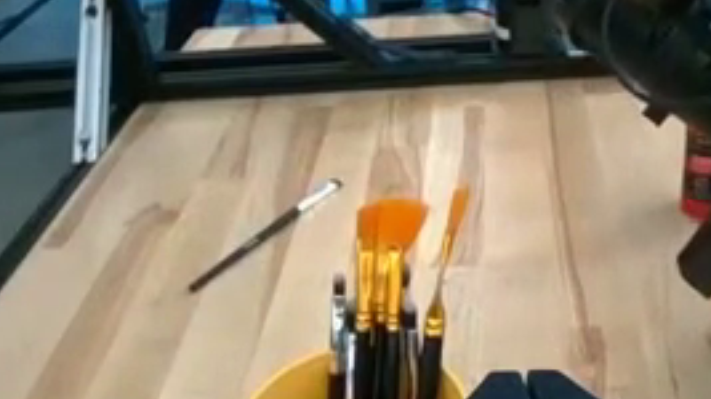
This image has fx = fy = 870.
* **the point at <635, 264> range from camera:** 51.7 centimeters
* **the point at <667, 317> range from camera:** 47.1 centimeters
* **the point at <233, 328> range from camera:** 52.2 centimeters
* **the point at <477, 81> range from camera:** 78.1 centimeters
